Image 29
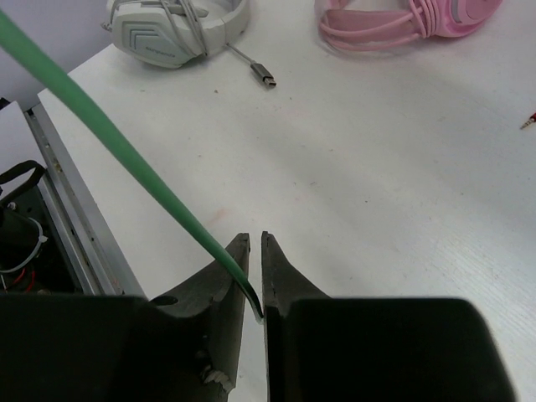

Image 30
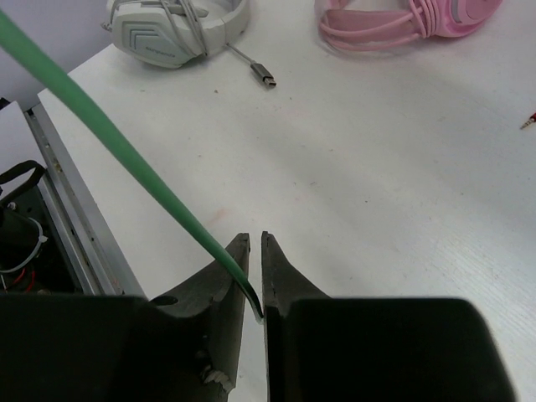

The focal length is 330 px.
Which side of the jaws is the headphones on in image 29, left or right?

right

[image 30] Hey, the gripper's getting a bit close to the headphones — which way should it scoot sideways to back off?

left

